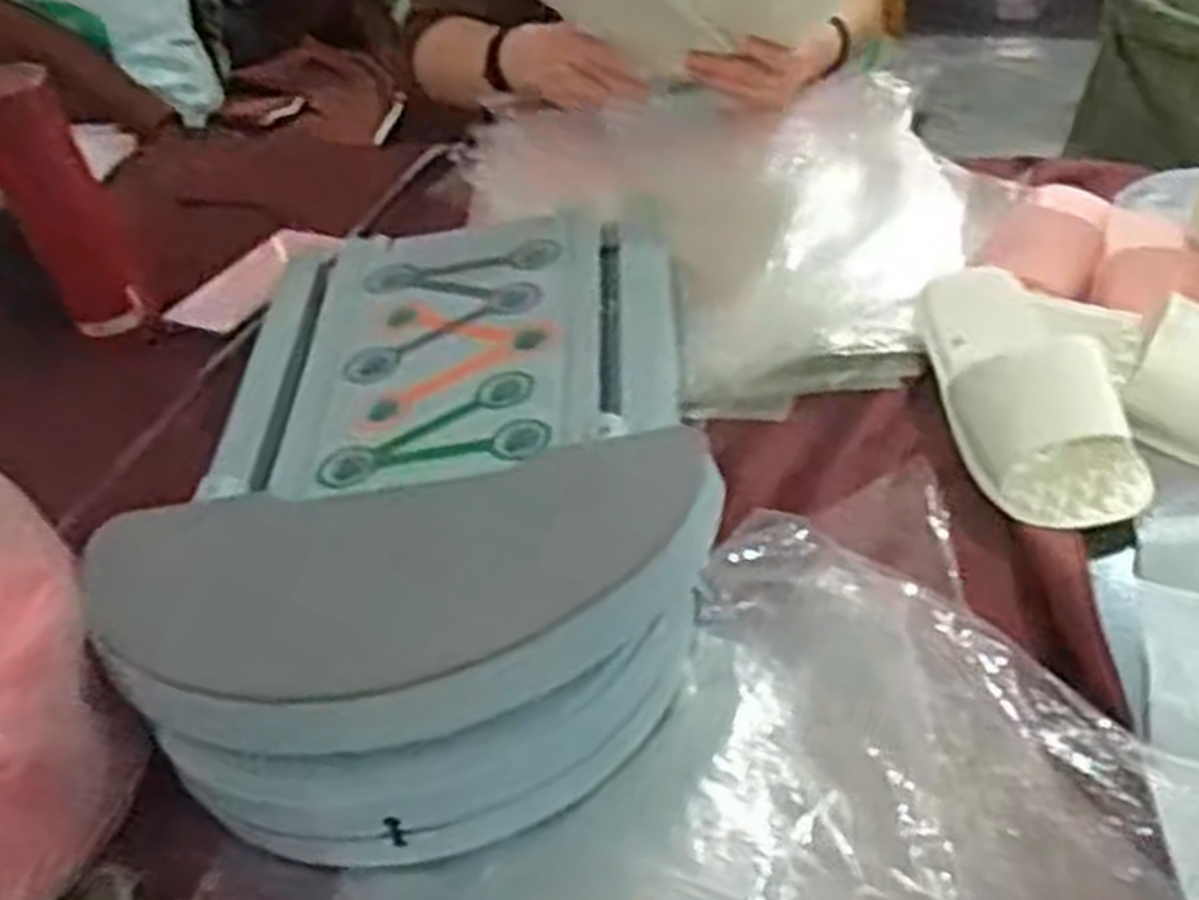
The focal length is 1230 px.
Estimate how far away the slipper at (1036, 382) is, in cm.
80.7
